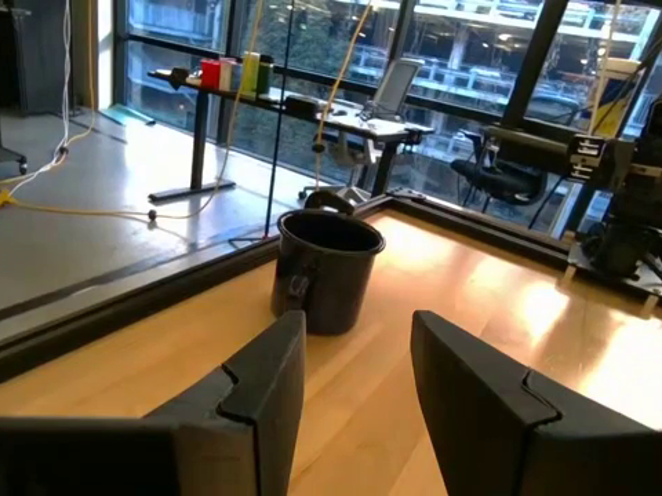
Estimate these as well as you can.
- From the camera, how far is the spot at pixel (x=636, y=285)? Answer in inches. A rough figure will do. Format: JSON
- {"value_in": 26}
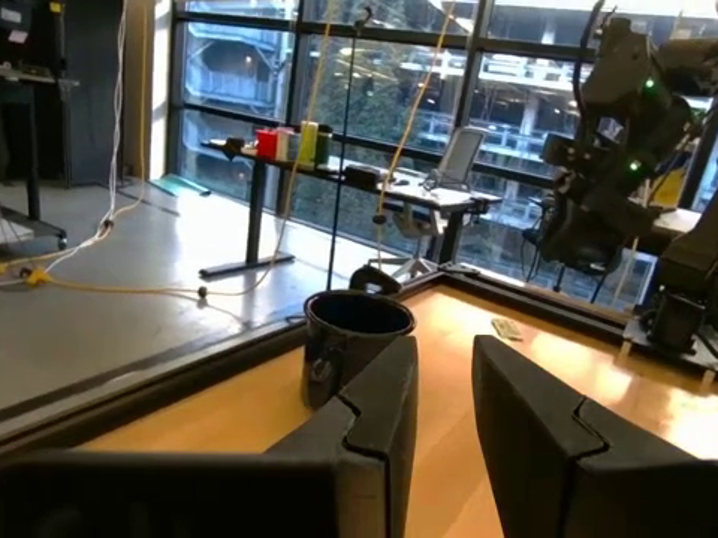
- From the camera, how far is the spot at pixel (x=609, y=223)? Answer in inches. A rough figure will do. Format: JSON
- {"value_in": 20}
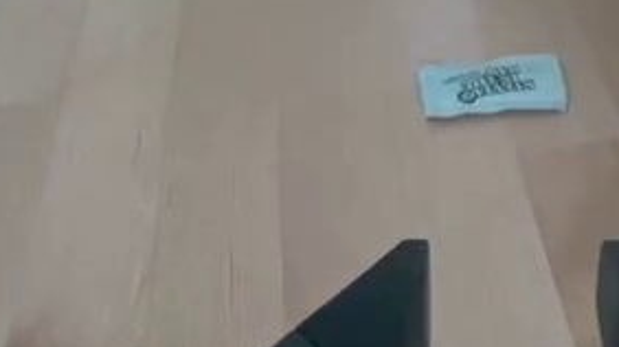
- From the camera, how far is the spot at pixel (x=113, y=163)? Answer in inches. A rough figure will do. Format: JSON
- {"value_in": 12}
